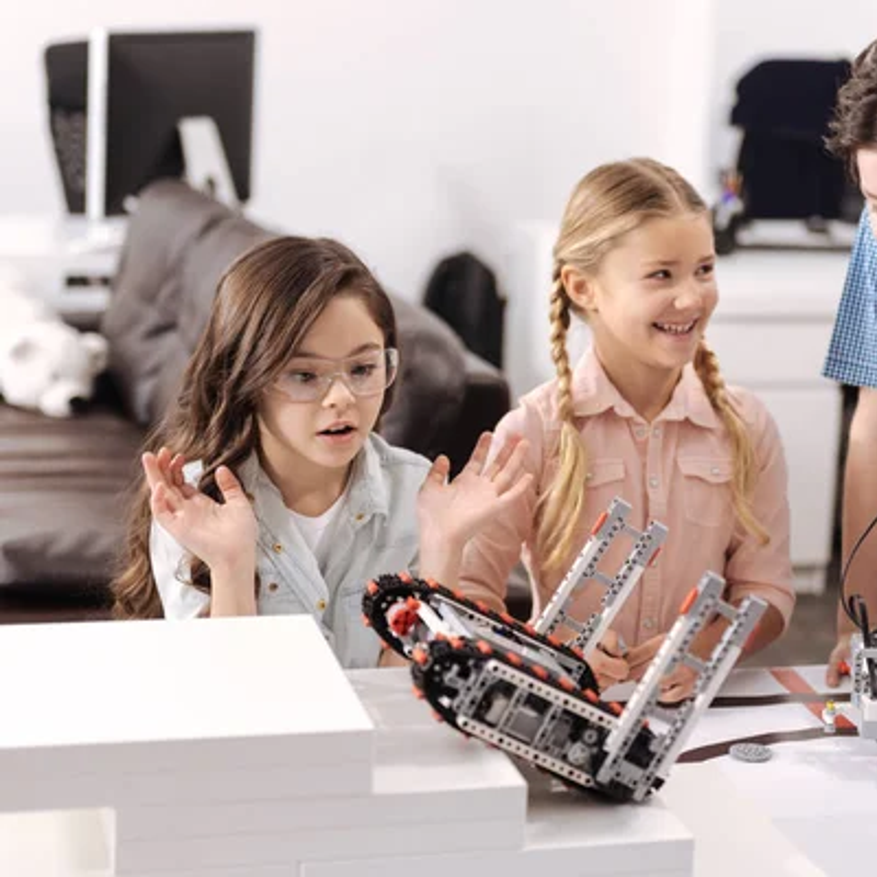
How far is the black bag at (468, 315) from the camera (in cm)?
528.2
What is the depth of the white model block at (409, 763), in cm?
178.7
